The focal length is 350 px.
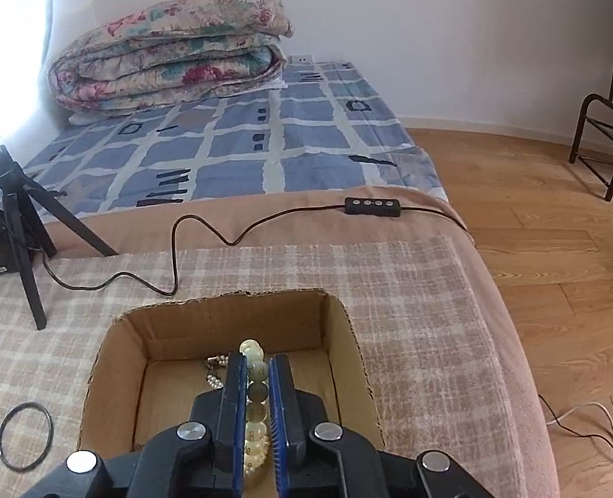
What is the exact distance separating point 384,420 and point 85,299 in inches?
12.86

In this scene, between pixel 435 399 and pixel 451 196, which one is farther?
pixel 451 196

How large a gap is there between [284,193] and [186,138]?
367 mm

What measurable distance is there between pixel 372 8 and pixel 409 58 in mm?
265

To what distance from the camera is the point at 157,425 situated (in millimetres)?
222

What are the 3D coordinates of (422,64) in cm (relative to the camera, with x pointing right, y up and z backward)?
(52.7, 79.0, -132.2)

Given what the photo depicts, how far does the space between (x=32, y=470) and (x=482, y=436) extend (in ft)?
1.169

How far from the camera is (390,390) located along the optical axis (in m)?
0.250

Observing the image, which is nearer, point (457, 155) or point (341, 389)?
point (341, 389)

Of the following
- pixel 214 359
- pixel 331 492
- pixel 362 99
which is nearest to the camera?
pixel 331 492

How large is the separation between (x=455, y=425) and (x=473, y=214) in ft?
2.981

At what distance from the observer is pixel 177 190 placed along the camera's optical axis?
531 mm

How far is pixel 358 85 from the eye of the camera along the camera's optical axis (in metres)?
0.977

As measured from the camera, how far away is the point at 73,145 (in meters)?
0.798

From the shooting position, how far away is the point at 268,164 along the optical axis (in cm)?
58.0

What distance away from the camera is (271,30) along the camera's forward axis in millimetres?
814

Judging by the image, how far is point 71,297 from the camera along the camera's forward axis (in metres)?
0.334

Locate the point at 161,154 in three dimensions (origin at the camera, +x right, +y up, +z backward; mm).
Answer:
(-287, 196, -654)

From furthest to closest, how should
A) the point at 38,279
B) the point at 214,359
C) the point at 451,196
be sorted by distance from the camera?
the point at 451,196, the point at 38,279, the point at 214,359

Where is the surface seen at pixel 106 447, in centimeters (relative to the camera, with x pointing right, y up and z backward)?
(-12.8, -13.1, -17.8)

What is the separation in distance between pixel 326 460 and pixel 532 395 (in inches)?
11.05

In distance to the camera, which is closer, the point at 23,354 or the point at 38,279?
the point at 23,354

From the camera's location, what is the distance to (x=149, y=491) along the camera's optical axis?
0.169ft
